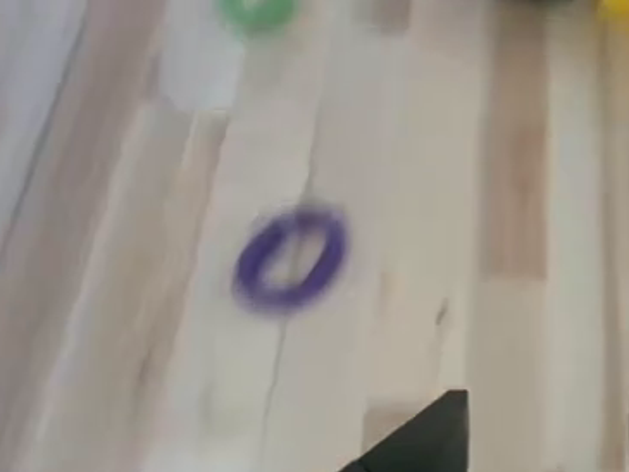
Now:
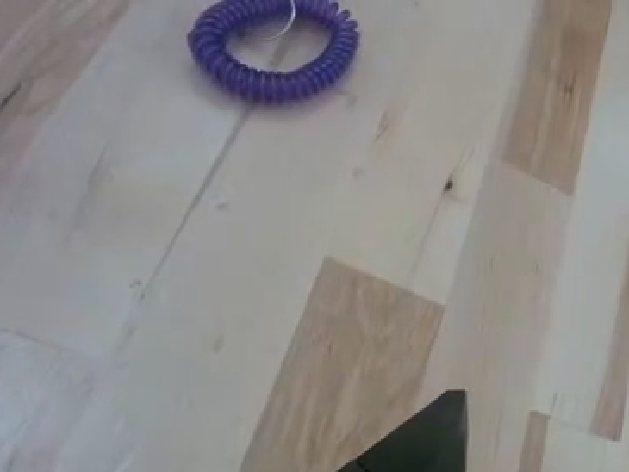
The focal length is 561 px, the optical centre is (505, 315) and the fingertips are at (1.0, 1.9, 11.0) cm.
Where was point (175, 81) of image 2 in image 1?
[234, 313]
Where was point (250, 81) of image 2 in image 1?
[281, 293]
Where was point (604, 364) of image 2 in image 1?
[600, 412]
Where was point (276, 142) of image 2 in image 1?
[311, 330]
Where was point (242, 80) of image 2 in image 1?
[275, 295]
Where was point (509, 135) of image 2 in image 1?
[482, 253]
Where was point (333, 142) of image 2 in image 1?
[350, 312]
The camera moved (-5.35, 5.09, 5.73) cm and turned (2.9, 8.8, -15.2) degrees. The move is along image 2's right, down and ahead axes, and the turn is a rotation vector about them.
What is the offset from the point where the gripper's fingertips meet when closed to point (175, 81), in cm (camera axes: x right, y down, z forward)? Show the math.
Match in image 1: (234, 313)
Lens distortion: small
Corrected for the turn = (234, 313) rotated by (-2.9, -8.8, 15.2) degrees = (127, 253)
Disparity in y = 253 - 81 = 172 px
Pixels from centre = 253 - 315 = -62 px
Depth = (focal length * move down - pixels from centre * move ahead) / disparity = (561 * 5.09 - (-62) * 5.73) / 172 = (2855.49 - (-355.26)) / 172 = 3210.75 / 172 = 18.7 cm
Right of the camera ≈ -11.2 cm
Down from the camera ≈ -7.9 cm
Offset = (right, down, depth) - fingertips = (-11.2, -7.9, 18.7) - (1.0, 1.9, 11.0) = (-12.2, -9.8, 7.7) cm
If I closed now, would that point be between the fingertips? no
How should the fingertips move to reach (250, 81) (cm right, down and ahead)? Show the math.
Match in image 1: (281, 293)
Lens distortion: small
Corrected for the turn = (281, 293) rotated by (-2.9, -8.8, 15.2) degrees = (187, 246)
Disparity in y = 246 - 81 = 165 px
Pixels from centre = 246 - 315 = -69 px
Depth = (focal length * move down - pixels from centre * move ahead) / disparity = (561 * 5.09 - (-69) * 5.73) / 165 = (2855.49 - (-395.37)) / 165 = 3250.86 / 165 = 19.7 cm
Right of the camera ≈ -9.1 cm
Down from the camera ≈ -8.4 cm
Offset = (right, down, depth) - fingertips = (-9.1, -8.4, 19.7) - (1.0, 1.9, 11.0) = (-10.1, -10.3, 8.7) cm
If I closed now, would that point be between the fingertips? no
